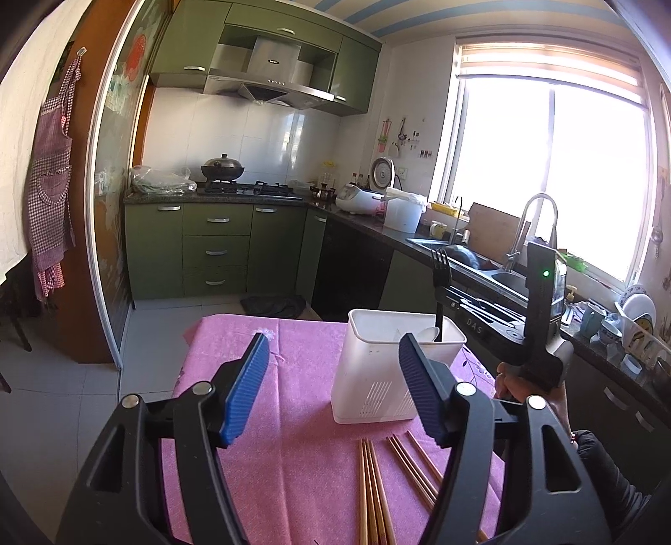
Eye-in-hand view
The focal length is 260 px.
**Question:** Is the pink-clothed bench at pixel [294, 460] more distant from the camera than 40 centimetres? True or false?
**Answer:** false

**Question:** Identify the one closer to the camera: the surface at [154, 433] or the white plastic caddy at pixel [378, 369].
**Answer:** the surface at [154, 433]

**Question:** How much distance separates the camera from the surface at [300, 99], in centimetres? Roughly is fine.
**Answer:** 168 centimetres

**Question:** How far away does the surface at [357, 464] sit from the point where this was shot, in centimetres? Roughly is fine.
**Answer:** 26 centimetres

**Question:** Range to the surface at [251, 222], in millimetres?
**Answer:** 1646 millimetres

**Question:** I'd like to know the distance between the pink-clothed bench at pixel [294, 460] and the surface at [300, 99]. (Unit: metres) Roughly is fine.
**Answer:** 2.15 metres

